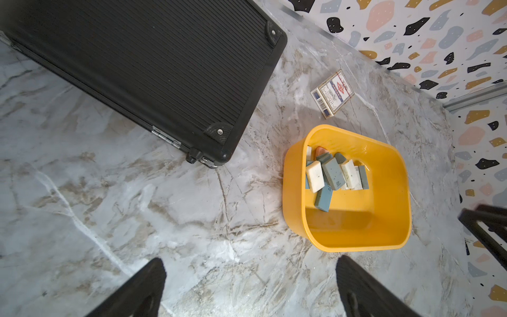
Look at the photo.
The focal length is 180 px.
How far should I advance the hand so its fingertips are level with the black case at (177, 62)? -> 14.7 cm
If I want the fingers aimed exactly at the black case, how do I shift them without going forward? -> 7.6 cm to the left / 9.3 cm up
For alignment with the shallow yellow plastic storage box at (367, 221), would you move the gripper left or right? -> right
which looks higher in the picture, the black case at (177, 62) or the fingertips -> the black case at (177, 62)
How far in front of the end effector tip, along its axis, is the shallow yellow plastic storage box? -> 20.5 cm
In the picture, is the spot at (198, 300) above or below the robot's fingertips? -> below
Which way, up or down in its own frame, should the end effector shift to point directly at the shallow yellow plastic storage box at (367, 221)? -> down
